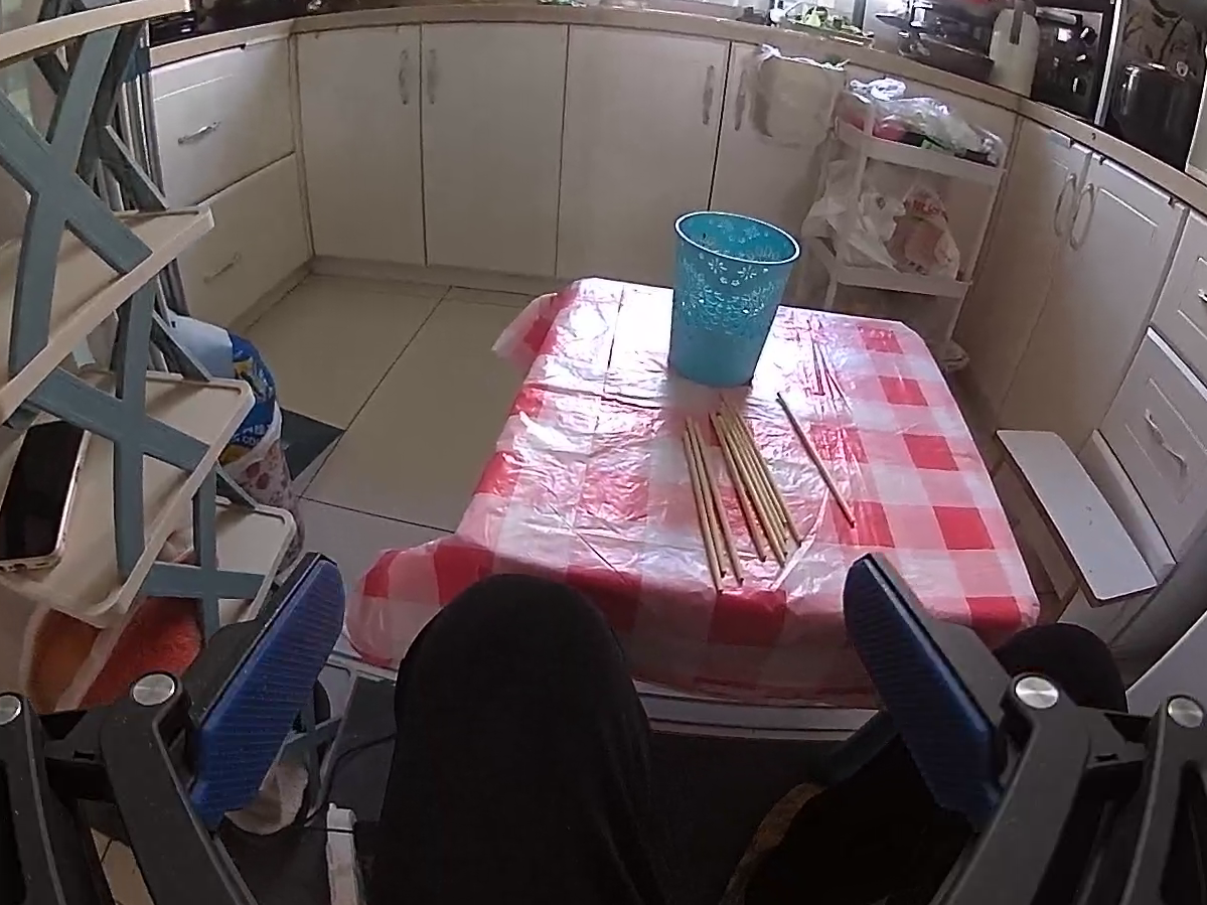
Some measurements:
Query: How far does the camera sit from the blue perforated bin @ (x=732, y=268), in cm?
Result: 58 cm
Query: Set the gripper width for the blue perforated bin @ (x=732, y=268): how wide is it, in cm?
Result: 11 cm
